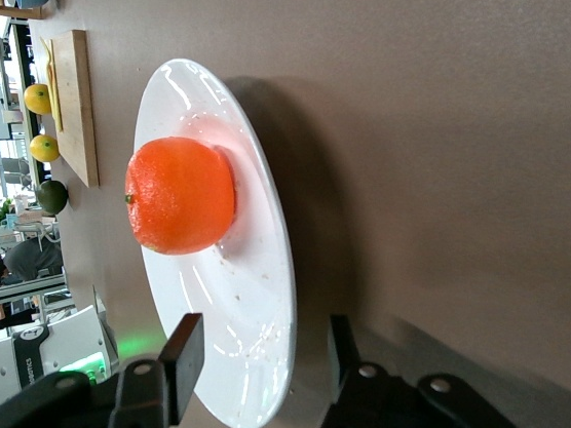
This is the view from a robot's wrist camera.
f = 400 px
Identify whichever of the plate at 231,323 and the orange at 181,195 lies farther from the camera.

the plate

